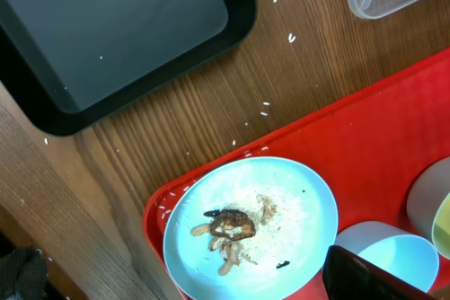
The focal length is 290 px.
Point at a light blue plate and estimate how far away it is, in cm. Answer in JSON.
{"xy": [244, 290], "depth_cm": 33.5}
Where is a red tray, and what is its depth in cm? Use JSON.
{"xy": [373, 139], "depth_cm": 30.2}
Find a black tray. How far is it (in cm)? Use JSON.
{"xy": [61, 113], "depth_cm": 25.0}
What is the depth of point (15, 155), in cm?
26.4
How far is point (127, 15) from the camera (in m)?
0.24
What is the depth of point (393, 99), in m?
0.29
